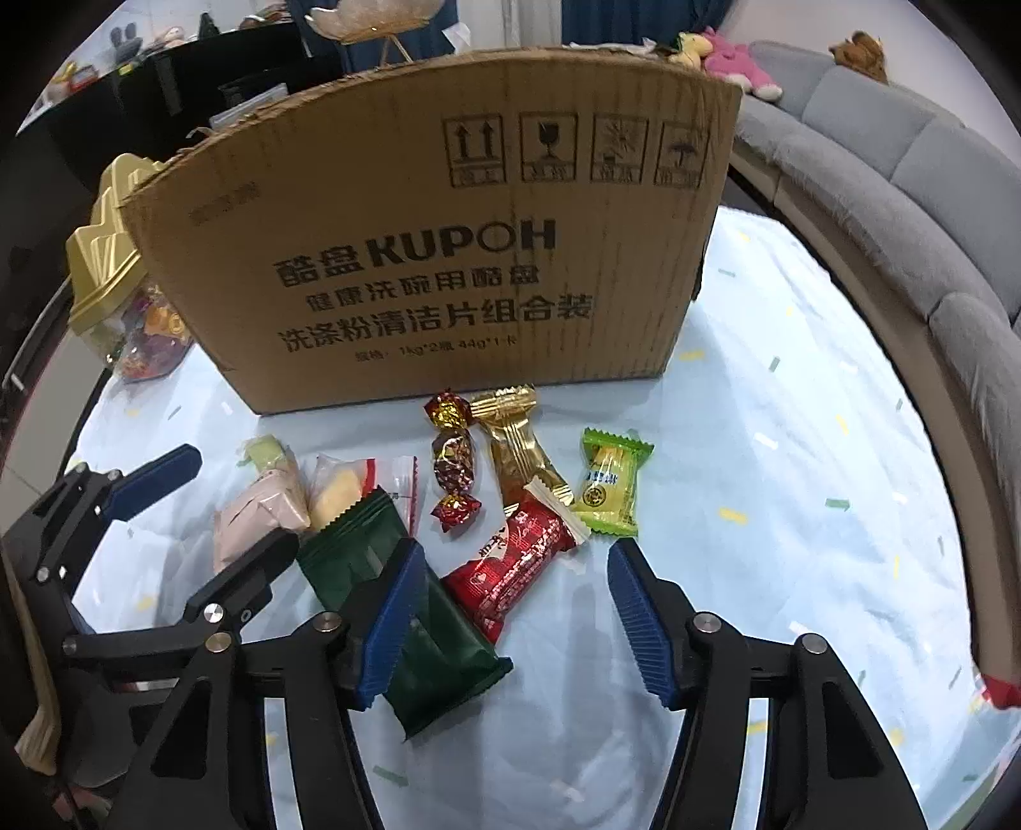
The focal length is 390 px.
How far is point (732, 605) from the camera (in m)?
0.13
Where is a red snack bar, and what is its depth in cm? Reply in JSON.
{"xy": [513, 565], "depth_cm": 13.5}
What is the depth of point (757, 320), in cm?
21.7
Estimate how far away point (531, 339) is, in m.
0.16
